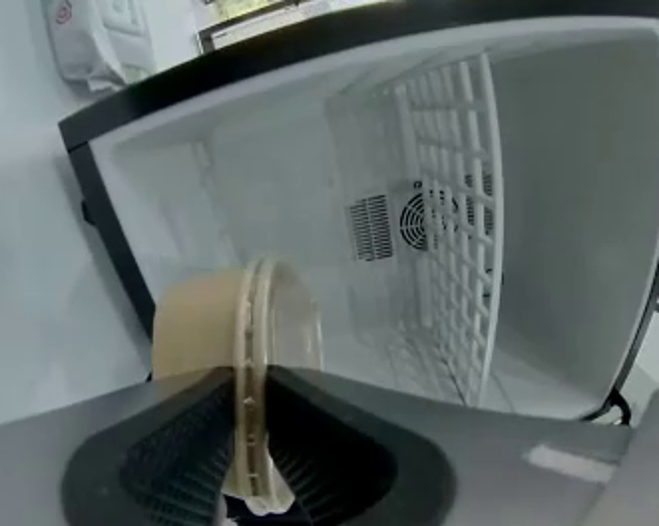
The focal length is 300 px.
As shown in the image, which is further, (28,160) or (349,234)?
(349,234)

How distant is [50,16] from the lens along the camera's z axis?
11.9 cm

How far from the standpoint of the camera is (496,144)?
0.643ft

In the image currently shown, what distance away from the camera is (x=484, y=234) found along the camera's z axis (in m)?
0.248

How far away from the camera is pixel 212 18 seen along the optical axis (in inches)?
100.12

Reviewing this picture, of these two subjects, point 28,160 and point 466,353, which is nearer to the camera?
point 28,160

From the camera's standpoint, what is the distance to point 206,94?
0.134 metres

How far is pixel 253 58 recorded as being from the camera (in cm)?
12.8

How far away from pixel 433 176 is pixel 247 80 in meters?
0.250

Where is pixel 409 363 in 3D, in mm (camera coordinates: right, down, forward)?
(112, 138, 421)

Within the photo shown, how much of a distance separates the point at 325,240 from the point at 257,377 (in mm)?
309

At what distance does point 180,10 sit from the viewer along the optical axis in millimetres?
430

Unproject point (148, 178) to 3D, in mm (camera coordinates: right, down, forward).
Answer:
(-129, -60, 183)

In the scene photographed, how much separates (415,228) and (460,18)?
28.5 centimetres

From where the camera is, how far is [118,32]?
166mm

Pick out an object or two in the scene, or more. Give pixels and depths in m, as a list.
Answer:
- container (223, 325): 0.109 m

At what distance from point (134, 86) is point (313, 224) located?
285 millimetres

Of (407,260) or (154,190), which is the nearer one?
(154,190)
